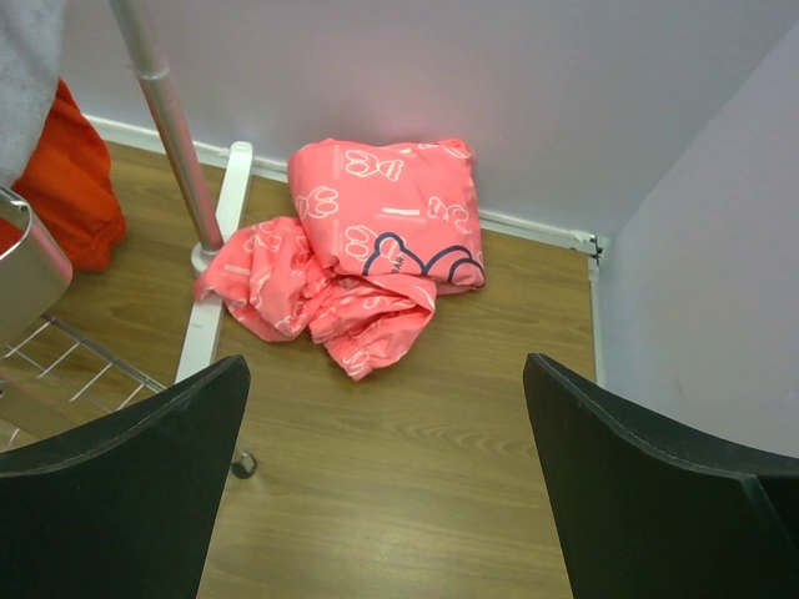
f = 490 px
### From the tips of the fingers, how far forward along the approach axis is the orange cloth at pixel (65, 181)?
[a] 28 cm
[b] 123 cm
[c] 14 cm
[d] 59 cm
a

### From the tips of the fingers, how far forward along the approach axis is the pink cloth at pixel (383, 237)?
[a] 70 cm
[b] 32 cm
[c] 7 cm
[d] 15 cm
b

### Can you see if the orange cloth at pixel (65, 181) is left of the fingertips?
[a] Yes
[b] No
a

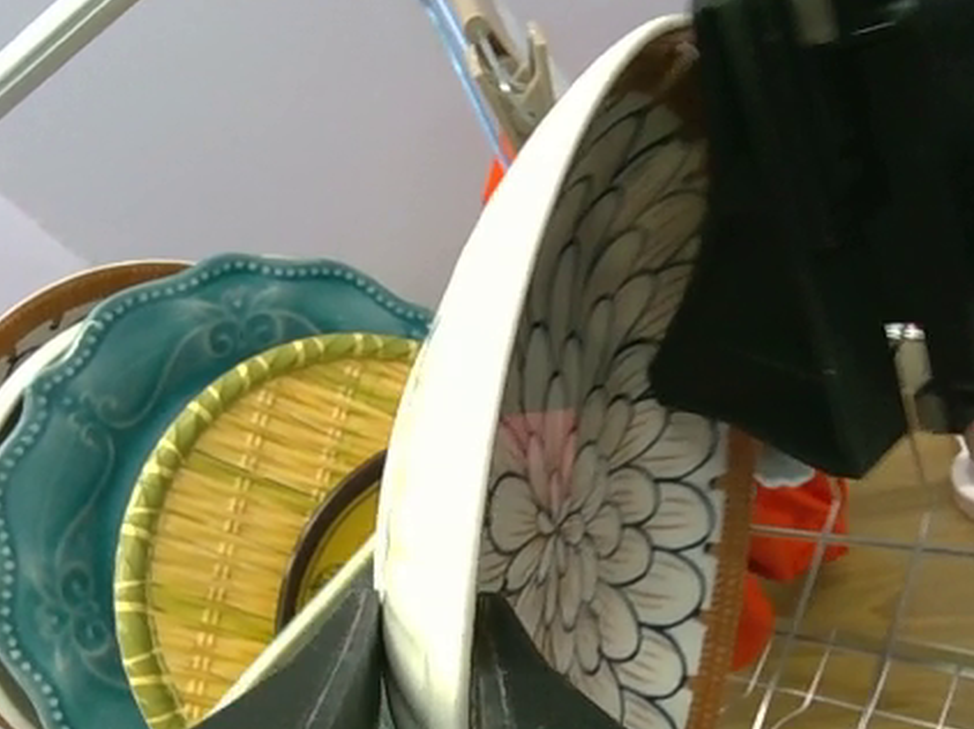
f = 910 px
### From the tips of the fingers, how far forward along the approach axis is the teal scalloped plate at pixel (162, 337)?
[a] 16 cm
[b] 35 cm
a

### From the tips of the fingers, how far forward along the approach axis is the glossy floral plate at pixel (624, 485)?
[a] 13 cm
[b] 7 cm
b

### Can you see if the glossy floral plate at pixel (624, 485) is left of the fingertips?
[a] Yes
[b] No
b

